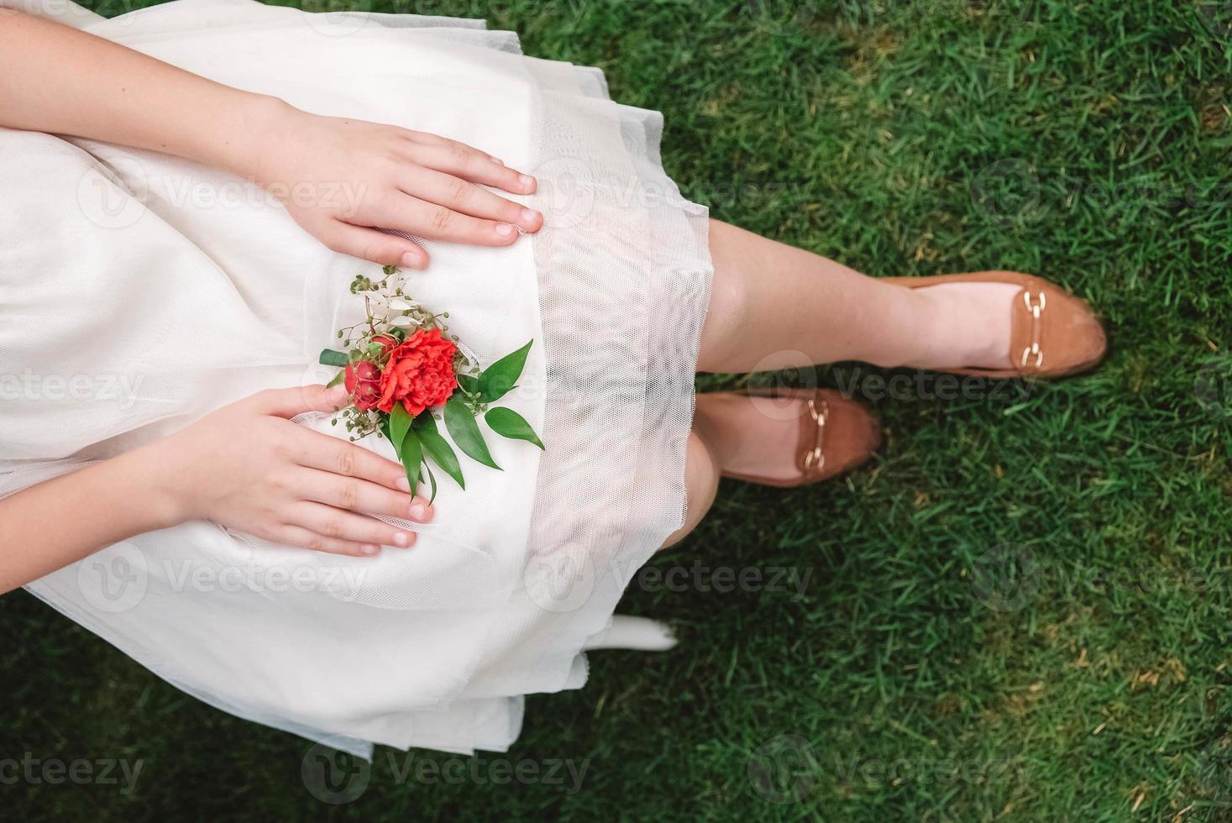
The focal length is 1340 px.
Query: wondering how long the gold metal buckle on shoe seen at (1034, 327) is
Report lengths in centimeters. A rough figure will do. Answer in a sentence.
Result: I'd say 5cm.
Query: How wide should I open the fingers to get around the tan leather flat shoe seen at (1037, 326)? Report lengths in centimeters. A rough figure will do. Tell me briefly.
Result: Around 7cm across.
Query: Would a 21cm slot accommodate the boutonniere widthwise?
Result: Yep
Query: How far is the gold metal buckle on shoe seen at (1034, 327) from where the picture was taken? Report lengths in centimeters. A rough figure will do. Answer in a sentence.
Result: That's 92cm.
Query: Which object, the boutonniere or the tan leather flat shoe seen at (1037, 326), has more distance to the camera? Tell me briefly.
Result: Probably the tan leather flat shoe.
